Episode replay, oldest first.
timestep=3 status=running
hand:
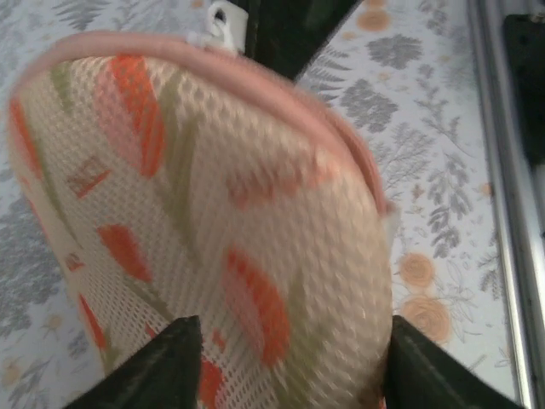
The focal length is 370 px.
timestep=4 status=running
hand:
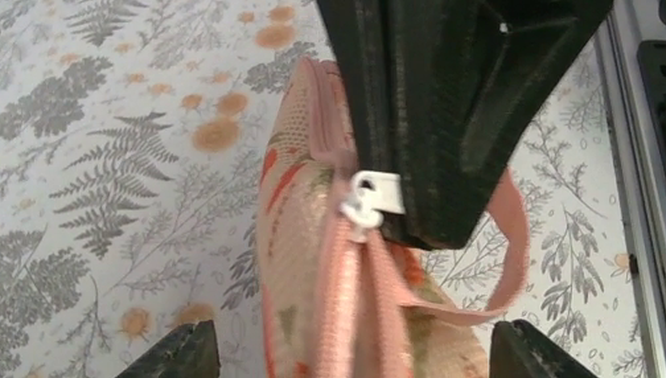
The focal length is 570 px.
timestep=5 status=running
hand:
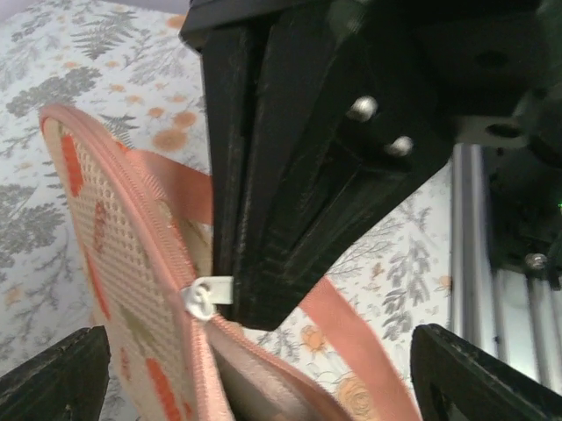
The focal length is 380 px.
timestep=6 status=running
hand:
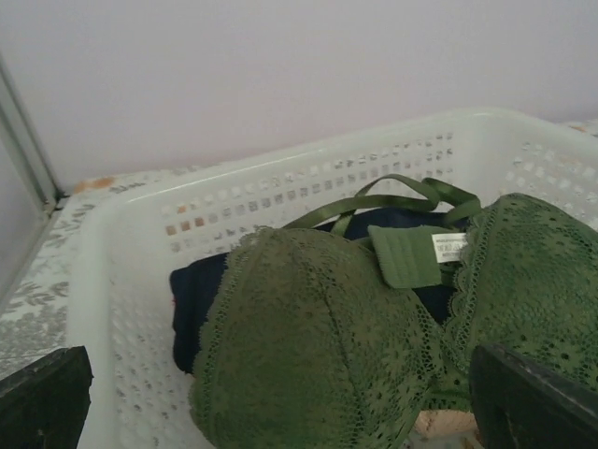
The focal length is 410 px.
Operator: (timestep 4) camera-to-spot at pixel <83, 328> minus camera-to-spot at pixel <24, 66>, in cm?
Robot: about -21.4cm
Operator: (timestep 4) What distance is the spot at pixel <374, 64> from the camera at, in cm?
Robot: about 11.6cm
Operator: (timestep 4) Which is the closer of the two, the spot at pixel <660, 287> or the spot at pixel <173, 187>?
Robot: the spot at pixel <660, 287>
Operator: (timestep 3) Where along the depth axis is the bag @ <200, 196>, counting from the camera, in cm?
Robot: about 9.2cm
